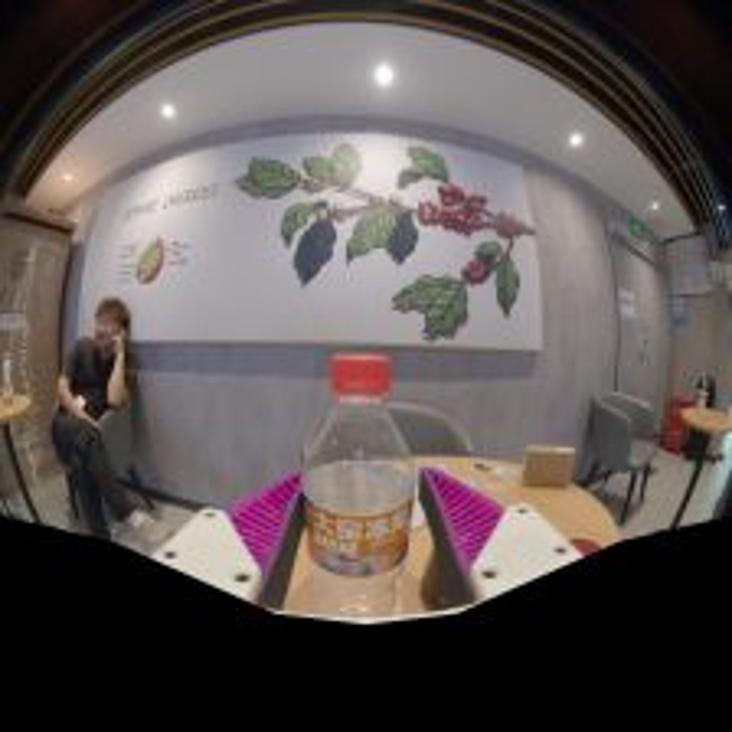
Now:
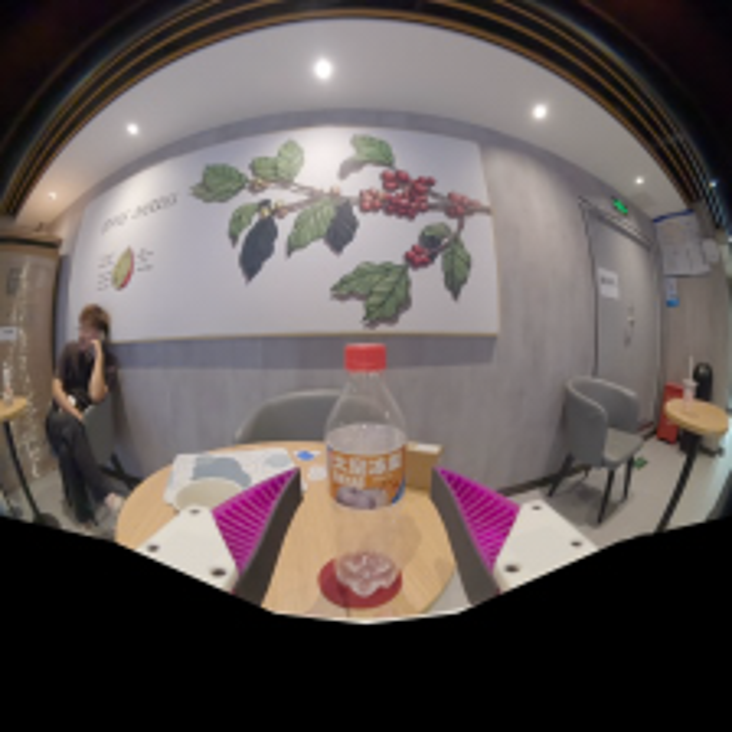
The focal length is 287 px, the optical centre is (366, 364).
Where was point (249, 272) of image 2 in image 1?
[305, 276]
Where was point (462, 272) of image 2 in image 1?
[512, 290]
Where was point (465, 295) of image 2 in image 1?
[514, 312]
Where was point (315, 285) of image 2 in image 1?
[375, 294]
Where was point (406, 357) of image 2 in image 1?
[461, 371]
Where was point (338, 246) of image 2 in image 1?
[400, 256]
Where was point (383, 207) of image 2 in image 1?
[442, 221]
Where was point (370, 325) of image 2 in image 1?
[430, 338]
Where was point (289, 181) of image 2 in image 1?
[347, 184]
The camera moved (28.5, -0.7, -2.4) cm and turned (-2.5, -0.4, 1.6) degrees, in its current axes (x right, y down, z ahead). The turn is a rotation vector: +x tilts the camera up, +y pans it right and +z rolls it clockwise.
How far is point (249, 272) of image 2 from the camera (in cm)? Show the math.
Match in image 1: (305, 276)
Lens distortion: too large to triangulate
Estimated depth ~ 126.6 cm
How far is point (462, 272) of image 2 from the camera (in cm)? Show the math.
Match in image 1: (512, 290)
Lens distortion: too large to triangulate
Estimated depth ~ 134.0 cm
